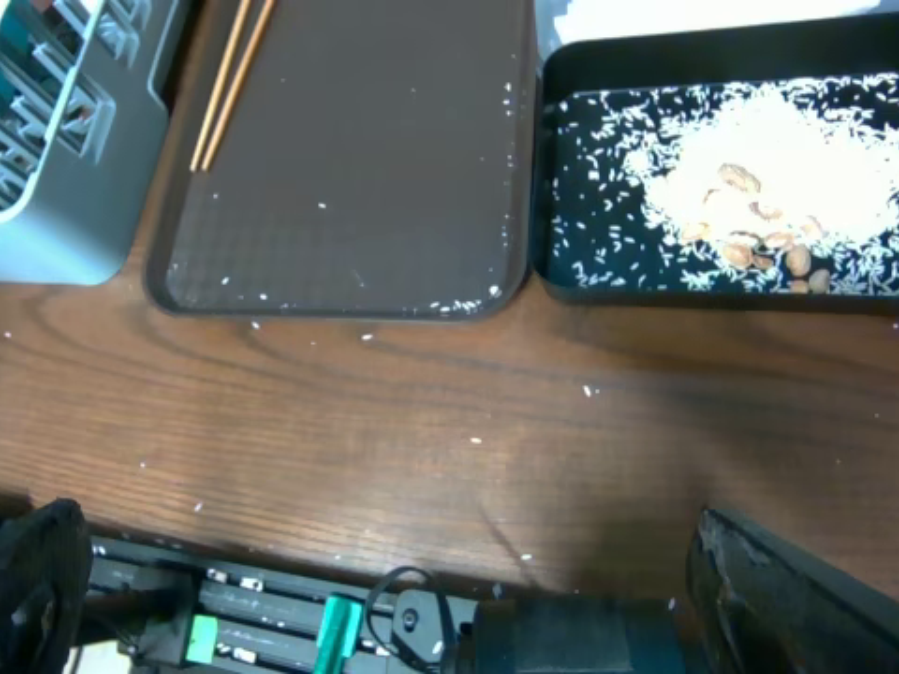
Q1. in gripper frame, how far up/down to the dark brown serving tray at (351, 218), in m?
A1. Shift 0.039 m down.

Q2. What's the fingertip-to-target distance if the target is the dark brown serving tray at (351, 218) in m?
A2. I estimate 0.384 m.

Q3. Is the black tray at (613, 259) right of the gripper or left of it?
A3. My answer: right.

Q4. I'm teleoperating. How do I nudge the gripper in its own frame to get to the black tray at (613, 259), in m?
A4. Move 0.147 m right, 0.046 m down and 0.303 m forward.

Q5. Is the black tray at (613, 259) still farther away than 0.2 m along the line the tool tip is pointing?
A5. Yes.

